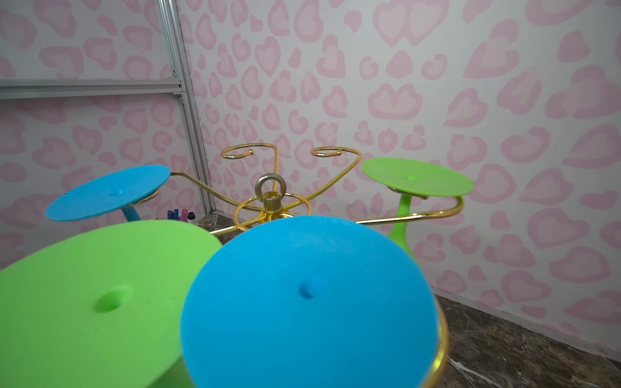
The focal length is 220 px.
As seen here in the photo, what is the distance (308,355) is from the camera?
0.177 feet

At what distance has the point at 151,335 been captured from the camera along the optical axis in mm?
61

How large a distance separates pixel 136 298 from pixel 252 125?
588 mm

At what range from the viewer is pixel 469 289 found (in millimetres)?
489

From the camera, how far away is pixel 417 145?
43.7 cm

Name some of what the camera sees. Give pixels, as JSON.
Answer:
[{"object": "blue wine glass", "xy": [309, 302]}]

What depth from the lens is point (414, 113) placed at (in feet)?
1.38

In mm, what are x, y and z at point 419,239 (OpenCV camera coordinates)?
(255, 96, 502)

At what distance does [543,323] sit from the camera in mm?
440

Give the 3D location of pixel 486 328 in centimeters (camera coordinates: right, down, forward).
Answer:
(34.3, 24.1, 41.8)

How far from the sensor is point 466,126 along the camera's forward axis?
0.39 m

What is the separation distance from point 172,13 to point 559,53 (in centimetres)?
80.7

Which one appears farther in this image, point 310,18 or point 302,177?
point 302,177

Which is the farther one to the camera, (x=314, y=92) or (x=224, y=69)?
(x=224, y=69)

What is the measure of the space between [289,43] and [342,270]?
0.54 m

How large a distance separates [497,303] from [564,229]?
0.632ft

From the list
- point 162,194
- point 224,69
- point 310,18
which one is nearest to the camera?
point 310,18

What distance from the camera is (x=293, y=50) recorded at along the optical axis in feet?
1.59
